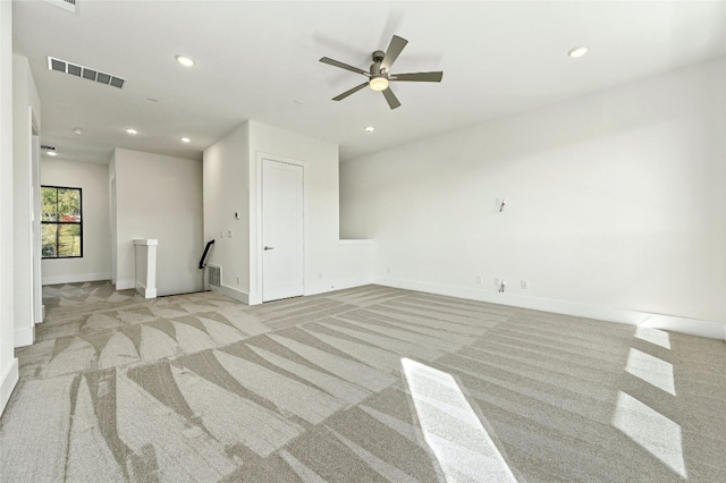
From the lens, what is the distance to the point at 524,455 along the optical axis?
4.88ft

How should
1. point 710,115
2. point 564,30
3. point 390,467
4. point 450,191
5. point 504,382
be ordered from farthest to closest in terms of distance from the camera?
point 450,191
point 710,115
point 564,30
point 504,382
point 390,467

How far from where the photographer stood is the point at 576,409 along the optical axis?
1.89 m

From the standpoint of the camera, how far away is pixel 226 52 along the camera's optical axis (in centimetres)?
294

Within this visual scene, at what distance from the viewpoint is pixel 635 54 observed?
305 cm

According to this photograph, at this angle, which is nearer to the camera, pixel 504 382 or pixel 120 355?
pixel 504 382

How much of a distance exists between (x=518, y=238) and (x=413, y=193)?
7.35ft

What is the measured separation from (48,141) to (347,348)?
7.30 m

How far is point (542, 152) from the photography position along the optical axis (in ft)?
14.2

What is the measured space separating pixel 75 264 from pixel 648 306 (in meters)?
11.2

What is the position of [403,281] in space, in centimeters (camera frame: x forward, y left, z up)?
(611, -86, -86)

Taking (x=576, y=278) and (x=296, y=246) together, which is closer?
(x=576, y=278)

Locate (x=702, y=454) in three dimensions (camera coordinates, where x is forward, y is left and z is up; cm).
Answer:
(151, -180, -113)

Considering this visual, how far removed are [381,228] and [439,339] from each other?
12.4ft

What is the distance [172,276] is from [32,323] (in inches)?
160

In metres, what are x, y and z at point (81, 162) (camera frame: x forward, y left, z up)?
(7.12, 7.05, 1.97)

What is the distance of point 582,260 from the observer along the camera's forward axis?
398cm

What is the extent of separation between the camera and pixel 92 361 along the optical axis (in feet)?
8.38

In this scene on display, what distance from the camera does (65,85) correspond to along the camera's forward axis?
140 inches

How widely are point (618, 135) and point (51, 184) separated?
440 inches

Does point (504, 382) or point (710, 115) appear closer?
point (504, 382)

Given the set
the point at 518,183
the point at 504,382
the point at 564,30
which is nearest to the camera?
the point at 504,382

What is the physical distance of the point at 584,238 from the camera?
13.0 feet
